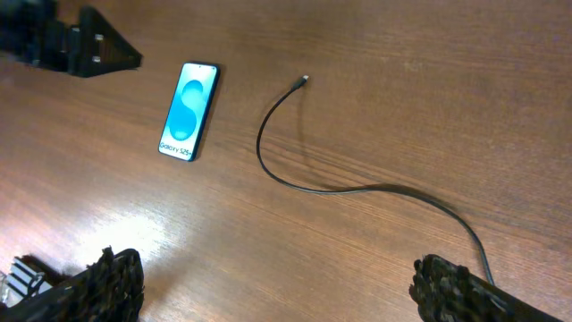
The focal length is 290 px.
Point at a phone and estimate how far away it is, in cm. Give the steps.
Location: (197, 81)
Edges: (175, 156), (202, 63)
Size in pixels = sqrt((202 - 175)^2 + (156 - 63)^2) = 97 px
Real size: about 15.9 cm
Depth = focal length * real size / size in pixels = 290 * 15.9 / 97 = 47.5 cm
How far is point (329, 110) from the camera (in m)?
0.395
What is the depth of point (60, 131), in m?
0.593
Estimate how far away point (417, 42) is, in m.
0.368
